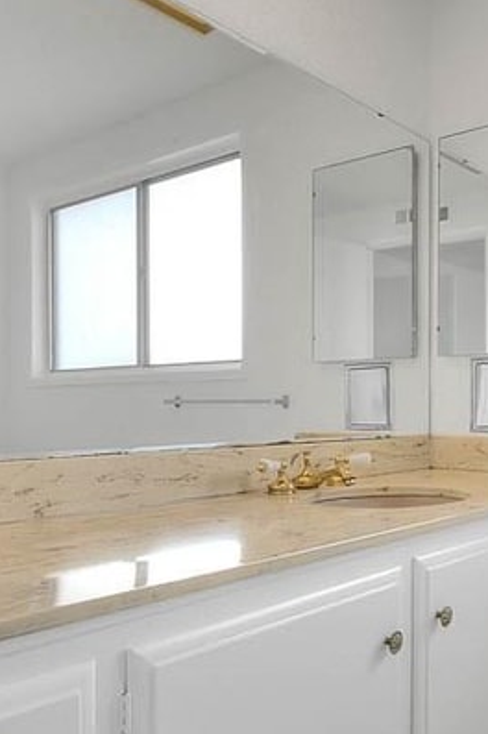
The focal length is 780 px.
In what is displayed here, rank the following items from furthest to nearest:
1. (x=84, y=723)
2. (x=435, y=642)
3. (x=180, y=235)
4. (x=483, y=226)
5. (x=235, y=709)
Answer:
1. (x=483, y=226)
2. (x=180, y=235)
3. (x=435, y=642)
4. (x=235, y=709)
5. (x=84, y=723)

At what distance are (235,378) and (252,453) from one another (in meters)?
0.20

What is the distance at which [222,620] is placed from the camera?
1.04 metres

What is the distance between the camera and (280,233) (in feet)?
6.73

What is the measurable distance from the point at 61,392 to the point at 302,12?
4.08 ft

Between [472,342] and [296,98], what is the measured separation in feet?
2.98

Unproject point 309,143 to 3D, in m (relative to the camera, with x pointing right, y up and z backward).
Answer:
(0.19, 0.59, -2.15)

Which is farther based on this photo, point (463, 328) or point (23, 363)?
point (463, 328)

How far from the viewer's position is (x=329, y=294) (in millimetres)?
2236

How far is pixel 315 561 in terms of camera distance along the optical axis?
116cm

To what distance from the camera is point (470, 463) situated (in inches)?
94.2

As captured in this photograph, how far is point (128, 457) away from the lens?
66.0 inches

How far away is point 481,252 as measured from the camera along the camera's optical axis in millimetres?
2408

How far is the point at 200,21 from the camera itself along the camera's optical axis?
73.0 inches

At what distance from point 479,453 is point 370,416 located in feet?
1.22

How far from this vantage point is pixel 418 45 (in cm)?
258

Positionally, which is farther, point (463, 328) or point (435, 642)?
point (463, 328)

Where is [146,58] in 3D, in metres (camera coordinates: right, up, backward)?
(-0.19, 0.64, -1.76)

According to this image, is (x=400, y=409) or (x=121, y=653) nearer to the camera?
(x=121, y=653)

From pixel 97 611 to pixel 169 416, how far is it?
90cm

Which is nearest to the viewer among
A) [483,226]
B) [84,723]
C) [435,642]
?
[84,723]

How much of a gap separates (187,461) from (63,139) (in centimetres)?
71

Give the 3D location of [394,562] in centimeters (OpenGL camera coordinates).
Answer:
(27, -35, -134)
